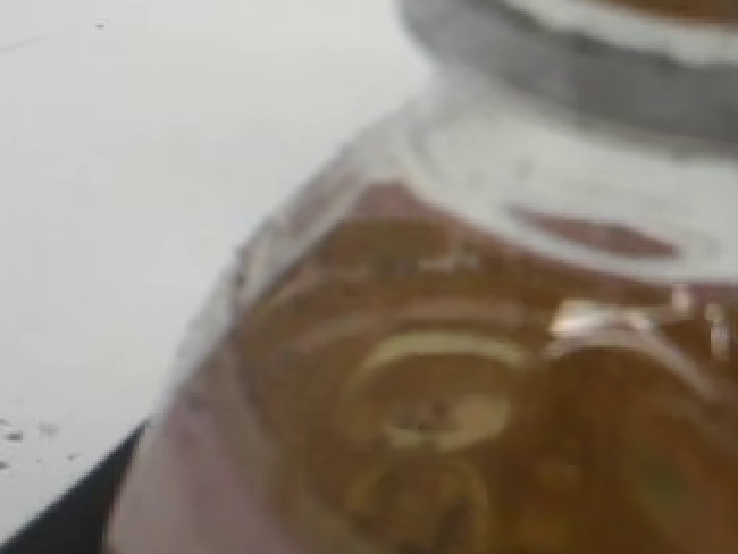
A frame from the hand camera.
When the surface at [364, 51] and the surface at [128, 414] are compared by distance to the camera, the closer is the surface at [128, 414].
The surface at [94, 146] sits 42.2cm from the camera.
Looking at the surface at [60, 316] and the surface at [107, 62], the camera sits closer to the surface at [60, 316].
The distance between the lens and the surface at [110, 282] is 36.0cm.
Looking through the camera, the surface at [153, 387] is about 32.5cm away.
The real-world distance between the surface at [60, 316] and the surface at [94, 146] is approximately 9.7cm.
